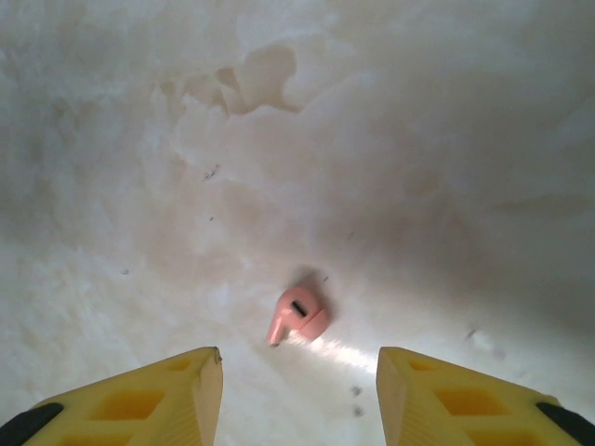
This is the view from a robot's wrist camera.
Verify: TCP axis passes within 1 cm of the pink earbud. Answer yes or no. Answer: No
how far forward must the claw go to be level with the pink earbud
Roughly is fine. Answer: 4 cm
